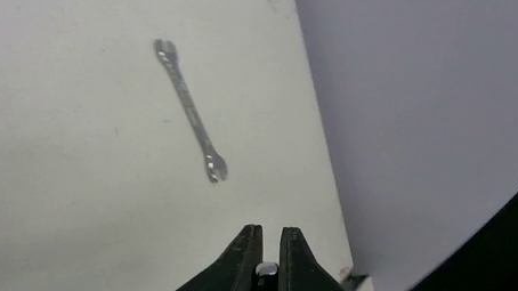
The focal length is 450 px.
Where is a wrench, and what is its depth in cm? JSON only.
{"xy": [167, 53], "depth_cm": 41.9}
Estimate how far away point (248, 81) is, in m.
0.56
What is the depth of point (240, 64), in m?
0.55
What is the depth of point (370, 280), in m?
0.81
